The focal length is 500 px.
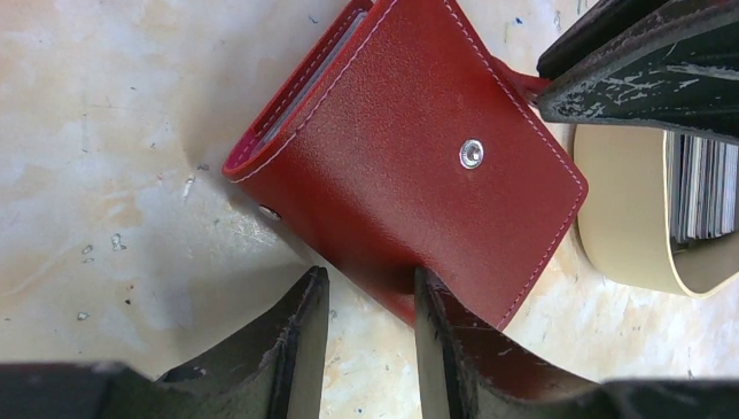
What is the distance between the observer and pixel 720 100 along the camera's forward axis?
0.384 ft

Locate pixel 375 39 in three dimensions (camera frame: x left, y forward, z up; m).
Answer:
(-0.002, 0.125, 0.043)

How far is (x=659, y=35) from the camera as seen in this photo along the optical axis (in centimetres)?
10.1

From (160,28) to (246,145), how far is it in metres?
0.036

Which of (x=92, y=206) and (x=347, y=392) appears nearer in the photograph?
(x=92, y=206)

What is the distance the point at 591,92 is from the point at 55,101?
12.9 cm

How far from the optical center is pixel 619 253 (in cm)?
20.9

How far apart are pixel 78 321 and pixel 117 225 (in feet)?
0.081

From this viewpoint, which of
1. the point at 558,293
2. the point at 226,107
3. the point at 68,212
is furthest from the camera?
the point at 558,293

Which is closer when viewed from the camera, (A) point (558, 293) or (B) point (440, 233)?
(B) point (440, 233)

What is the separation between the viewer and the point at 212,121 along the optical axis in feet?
0.439

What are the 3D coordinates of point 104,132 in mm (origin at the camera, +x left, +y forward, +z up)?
(64, 119, 19)

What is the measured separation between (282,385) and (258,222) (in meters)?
0.073

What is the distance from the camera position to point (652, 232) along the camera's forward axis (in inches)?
7.55

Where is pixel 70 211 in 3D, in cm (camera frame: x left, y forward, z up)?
(7.0, 11.6, -0.1)

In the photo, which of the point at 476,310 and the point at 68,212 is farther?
the point at 476,310

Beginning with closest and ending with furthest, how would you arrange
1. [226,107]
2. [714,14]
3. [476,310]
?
1. [714,14]
2. [226,107]
3. [476,310]

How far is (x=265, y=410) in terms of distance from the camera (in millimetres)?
63

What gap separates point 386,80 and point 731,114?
8.4 centimetres

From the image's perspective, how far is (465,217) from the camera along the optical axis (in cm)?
15.0

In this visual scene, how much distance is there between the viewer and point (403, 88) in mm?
131

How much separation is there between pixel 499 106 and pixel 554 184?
37 millimetres

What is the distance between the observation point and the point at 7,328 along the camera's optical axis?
11.0 cm
